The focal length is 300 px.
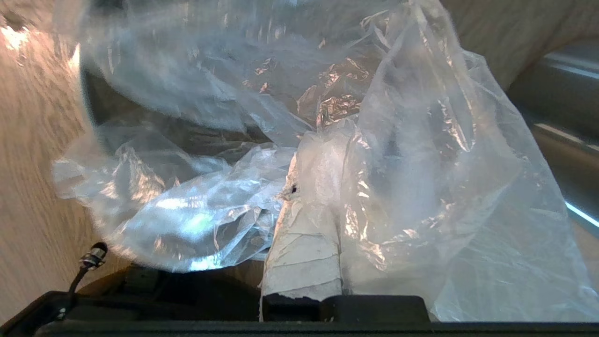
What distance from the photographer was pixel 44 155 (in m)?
0.569

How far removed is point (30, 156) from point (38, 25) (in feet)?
0.818

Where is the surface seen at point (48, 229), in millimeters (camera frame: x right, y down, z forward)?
(-554, 134, 651)

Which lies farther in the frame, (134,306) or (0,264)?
(0,264)

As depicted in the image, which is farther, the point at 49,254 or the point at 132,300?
the point at 49,254

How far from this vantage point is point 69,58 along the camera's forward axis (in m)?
0.490

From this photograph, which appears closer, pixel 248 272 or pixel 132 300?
pixel 132 300

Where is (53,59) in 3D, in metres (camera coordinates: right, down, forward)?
(-0.412, -0.181, 0.494)

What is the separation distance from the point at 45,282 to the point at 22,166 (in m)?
0.330

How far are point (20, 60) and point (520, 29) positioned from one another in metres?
0.782

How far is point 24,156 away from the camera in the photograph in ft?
1.882

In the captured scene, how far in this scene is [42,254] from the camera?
68.7 centimetres

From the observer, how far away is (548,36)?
416 mm

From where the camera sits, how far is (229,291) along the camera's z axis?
0.590m

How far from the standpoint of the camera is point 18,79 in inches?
20.25

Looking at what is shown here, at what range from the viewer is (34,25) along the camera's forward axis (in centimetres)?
47.5

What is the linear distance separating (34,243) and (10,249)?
7.3cm

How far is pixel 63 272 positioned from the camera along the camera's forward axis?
27.81 inches

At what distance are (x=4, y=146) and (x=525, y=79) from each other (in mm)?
904

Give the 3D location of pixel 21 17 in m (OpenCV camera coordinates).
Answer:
(-0.443, -0.240, 0.473)
